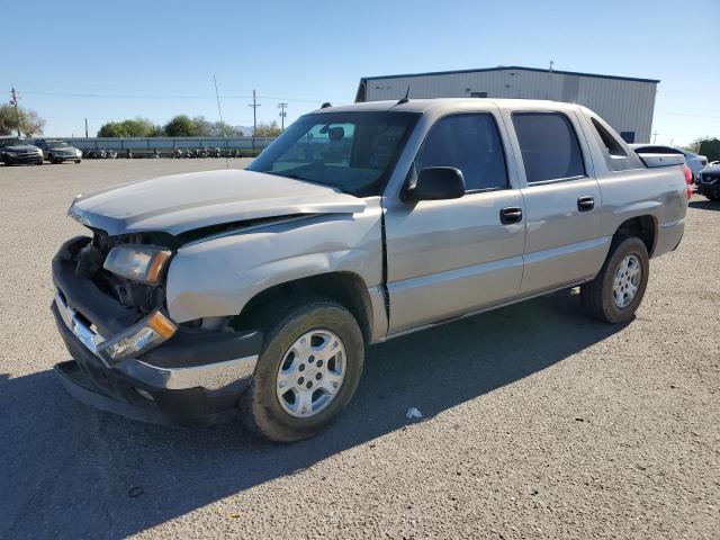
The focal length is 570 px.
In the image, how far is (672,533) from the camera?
2.56 metres

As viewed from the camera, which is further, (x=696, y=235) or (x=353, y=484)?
(x=696, y=235)

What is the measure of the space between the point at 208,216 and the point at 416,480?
5.55 ft

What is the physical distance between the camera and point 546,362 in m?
4.44

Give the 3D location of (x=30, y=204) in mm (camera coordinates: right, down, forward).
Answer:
(-7724, -1545, 13445)

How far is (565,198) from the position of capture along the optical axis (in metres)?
4.42

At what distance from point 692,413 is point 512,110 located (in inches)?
94.9

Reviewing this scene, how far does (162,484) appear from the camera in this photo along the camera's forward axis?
2.88m

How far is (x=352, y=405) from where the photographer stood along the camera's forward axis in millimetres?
3725

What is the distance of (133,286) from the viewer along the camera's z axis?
291 centimetres

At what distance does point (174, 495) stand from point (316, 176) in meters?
2.12

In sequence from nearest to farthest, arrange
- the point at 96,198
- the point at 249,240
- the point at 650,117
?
the point at 249,240, the point at 96,198, the point at 650,117

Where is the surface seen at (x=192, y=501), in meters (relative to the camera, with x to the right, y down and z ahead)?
(-0.81, 1.12, 2.77)

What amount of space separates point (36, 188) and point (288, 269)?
18.1m

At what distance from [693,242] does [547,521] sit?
8469 mm

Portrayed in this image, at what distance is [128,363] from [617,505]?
2.43m

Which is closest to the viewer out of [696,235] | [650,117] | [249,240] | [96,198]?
[249,240]

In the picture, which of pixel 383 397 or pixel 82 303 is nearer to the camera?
pixel 82 303

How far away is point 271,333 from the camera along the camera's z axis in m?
2.95

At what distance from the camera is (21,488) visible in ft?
9.22

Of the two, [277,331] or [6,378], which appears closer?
[277,331]

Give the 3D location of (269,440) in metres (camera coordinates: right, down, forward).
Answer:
(-0.50, 0.94, 3.17)

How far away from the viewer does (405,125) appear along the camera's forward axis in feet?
12.2
